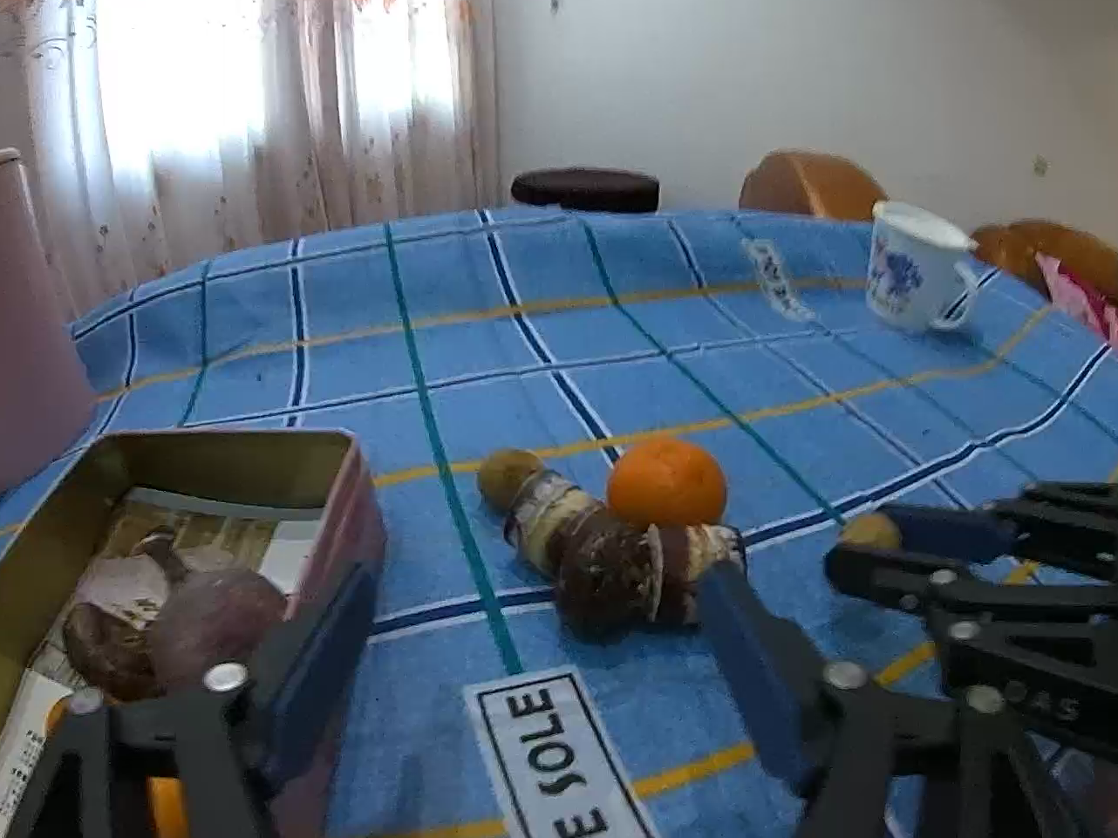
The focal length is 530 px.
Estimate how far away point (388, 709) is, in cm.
14.8
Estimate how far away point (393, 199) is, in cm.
164.8
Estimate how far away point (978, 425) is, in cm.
26.0
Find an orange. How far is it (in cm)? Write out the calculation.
Pixel: (664, 480)
Edges: (608, 481), (725, 481)
Size in pixels = 725 - 608 = 117 px
Actual size ≈ 4.6 cm
Depth = focal length × actual size / size in pixels = 530 × 4.6 / 117 = 20.8 cm
